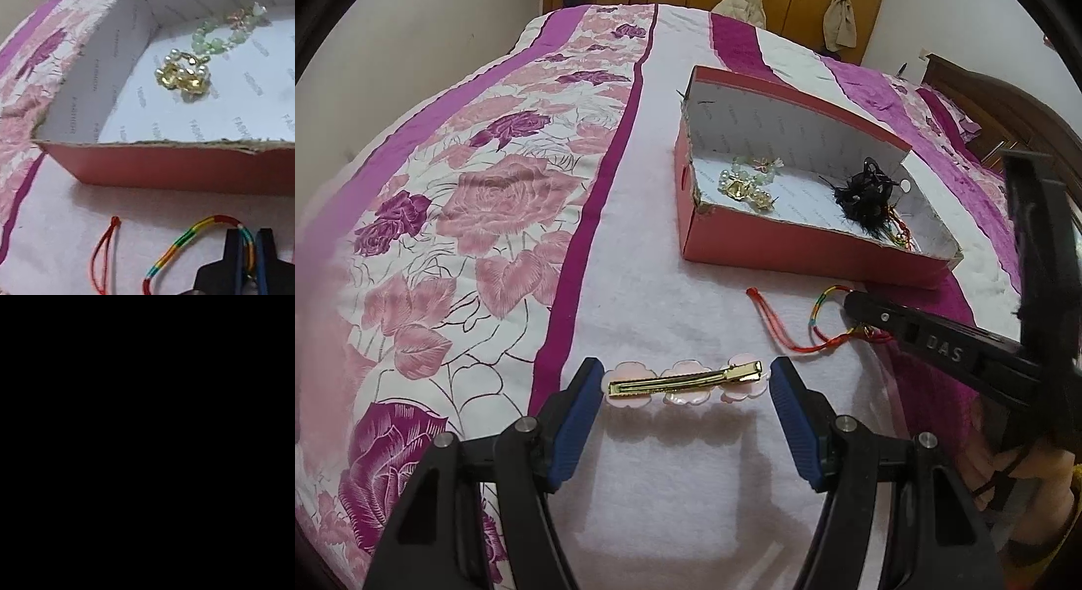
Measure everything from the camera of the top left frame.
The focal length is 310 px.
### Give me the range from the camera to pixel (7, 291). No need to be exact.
185 millimetres.

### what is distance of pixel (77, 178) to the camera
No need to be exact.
190 millimetres.

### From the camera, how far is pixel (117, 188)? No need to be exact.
177 millimetres.

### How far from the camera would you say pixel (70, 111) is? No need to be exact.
193 millimetres.

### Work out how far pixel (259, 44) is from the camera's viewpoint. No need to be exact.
186 millimetres.

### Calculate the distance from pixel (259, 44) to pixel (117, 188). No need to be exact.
126 millimetres.

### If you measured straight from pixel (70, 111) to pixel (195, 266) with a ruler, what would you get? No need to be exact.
121 millimetres.

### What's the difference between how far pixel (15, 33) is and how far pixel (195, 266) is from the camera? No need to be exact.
514 millimetres.

